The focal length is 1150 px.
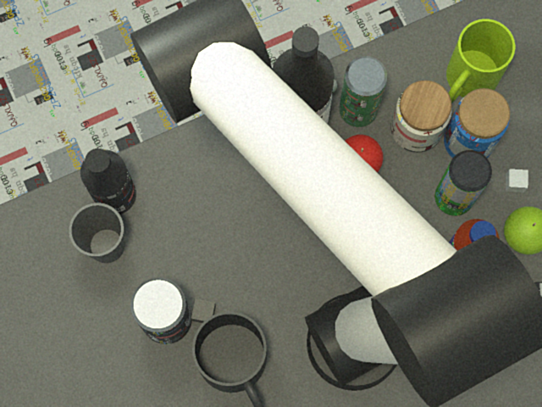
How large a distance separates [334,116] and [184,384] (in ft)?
1.349

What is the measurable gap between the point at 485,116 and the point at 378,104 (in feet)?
0.474

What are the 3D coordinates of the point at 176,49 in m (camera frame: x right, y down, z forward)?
(-0.084, -0.137, 1.021)

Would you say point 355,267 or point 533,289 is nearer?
point 533,289

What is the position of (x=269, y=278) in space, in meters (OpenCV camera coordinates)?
(-0.002, 0.098, 1.504)

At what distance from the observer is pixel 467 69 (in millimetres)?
1476

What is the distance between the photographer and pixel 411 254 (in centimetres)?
85.6

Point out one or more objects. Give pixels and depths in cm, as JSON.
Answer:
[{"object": "cube", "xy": [202, 310], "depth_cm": 146.8}, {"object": "jar", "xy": [478, 123], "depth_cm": 142.5}]

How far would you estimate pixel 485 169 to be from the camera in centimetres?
140.1

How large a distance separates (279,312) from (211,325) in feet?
0.347

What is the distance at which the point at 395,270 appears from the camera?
857 millimetres

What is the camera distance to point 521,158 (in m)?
1.544

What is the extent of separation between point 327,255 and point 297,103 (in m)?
0.562

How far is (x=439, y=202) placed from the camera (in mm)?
1506

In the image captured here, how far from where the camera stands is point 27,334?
4.876ft

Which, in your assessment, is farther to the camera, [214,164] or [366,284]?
[214,164]

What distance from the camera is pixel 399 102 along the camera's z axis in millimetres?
1476

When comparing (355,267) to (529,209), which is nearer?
(355,267)
